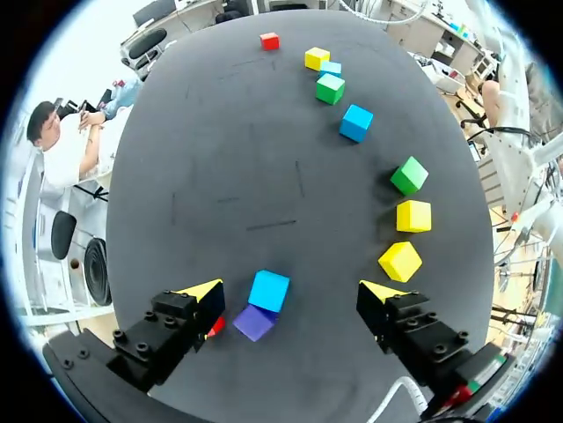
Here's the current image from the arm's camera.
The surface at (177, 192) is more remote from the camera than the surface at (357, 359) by 4.9 cm.
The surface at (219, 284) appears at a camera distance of 9.7 cm.
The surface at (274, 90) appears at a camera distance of 23.2 cm.
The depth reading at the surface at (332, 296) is 17.9 cm.
